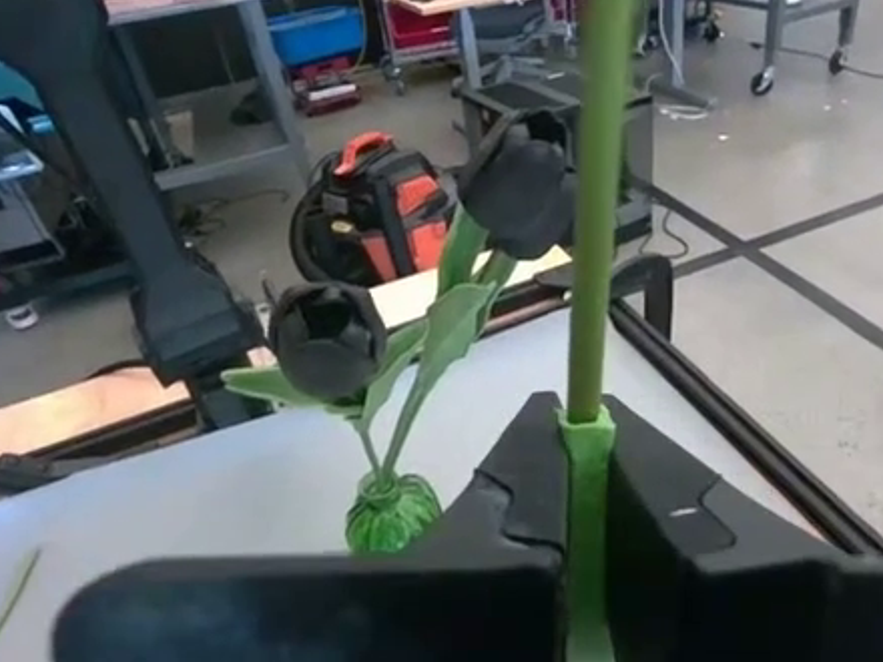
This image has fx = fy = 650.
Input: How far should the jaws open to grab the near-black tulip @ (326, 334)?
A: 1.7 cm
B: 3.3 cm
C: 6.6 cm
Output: B
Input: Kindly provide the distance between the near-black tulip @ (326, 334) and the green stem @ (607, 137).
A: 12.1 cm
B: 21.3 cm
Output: A
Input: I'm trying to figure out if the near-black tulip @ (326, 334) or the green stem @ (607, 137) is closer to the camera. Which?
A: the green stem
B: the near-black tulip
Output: A
